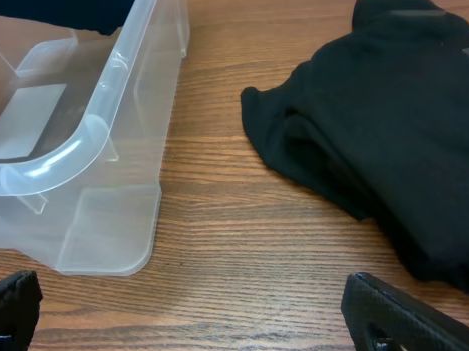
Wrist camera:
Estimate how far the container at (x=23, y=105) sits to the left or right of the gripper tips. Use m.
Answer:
Left: 0.205 m
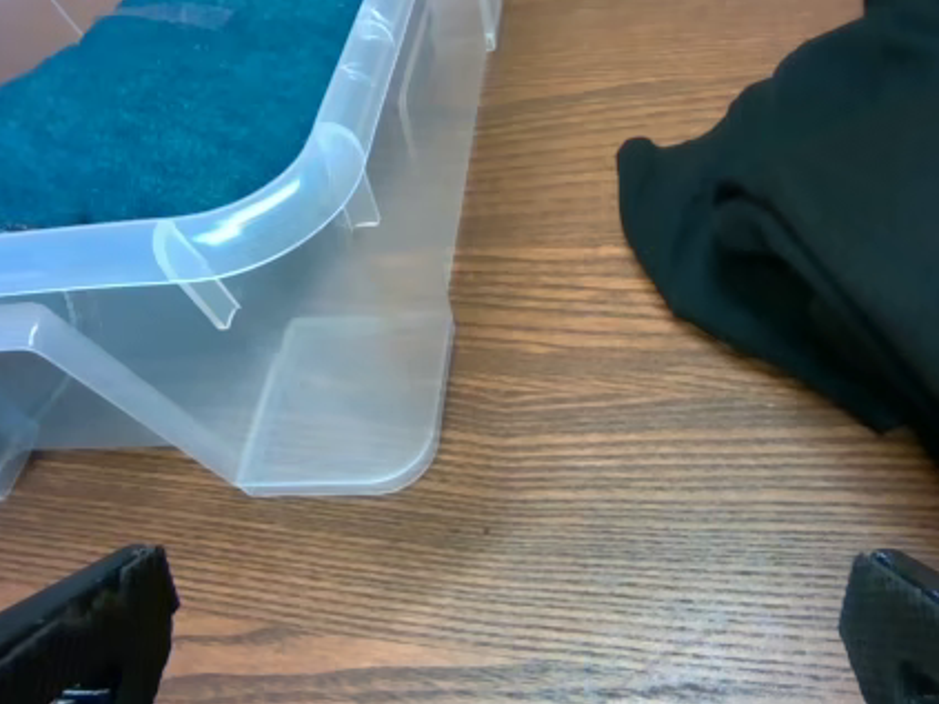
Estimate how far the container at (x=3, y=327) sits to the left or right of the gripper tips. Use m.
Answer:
Left: 0.113 m
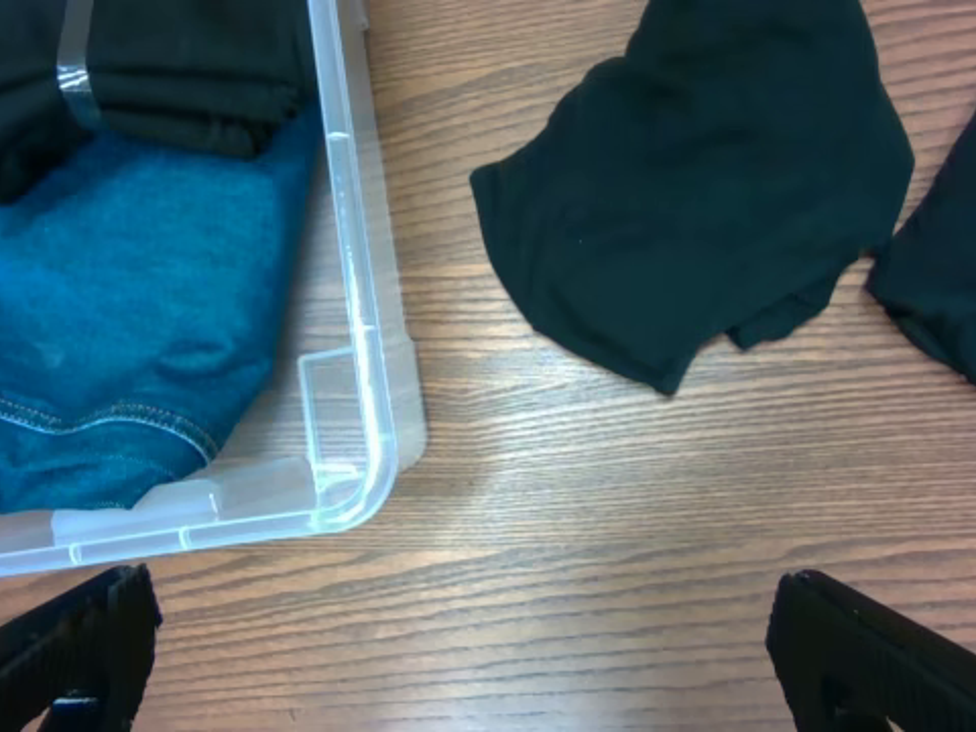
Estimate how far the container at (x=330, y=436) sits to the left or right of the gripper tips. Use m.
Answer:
Left: 0.079 m
